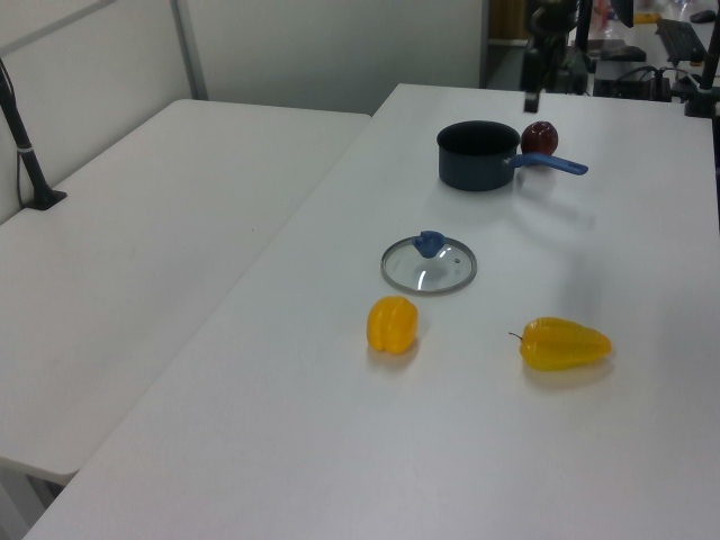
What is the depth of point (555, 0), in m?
0.947
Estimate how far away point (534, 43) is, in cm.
98.7
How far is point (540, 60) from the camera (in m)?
0.966
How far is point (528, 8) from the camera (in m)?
0.974
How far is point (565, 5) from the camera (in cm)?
94.7
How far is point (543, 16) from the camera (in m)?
0.959
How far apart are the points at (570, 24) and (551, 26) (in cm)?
3.0
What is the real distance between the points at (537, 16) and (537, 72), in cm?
7.7
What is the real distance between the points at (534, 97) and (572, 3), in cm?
13.5
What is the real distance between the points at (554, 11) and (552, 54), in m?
0.067
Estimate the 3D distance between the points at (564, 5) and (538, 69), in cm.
9.0
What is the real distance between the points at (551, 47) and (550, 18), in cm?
5.3
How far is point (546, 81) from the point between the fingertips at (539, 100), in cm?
4.5
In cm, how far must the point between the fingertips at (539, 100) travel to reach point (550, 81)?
4.6
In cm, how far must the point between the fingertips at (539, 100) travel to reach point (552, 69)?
5.6
